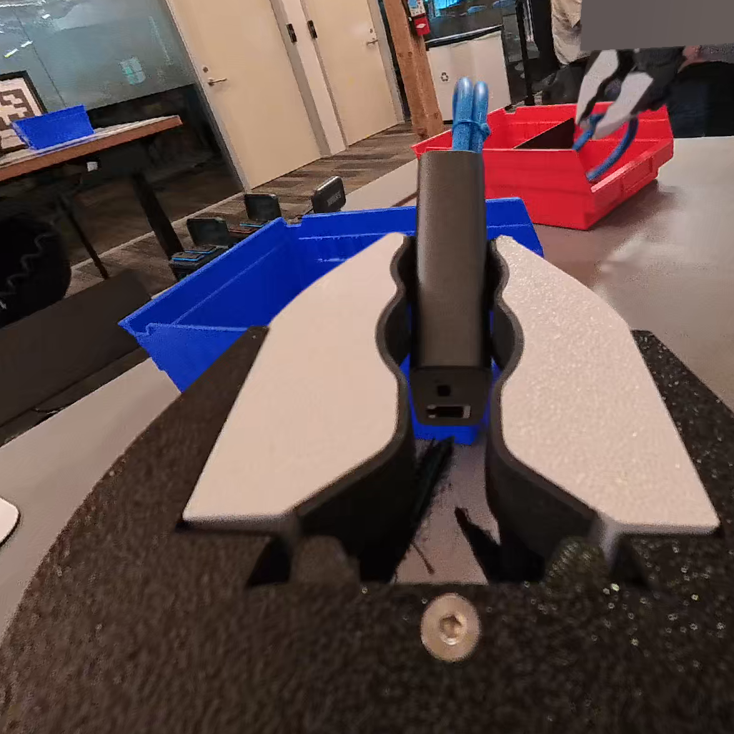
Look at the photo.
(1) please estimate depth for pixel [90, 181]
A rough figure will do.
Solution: Approx. 166 centimeters
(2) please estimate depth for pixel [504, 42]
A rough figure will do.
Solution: Approx. 426 centimeters
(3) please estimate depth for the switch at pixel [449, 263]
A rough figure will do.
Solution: Approx. 11 centimeters
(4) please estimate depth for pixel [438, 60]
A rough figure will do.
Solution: Approx. 438 centimeters
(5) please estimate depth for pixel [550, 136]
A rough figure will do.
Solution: Approx. 64 centimeters
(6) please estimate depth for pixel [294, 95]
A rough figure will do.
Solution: Approx. 446 centimeters
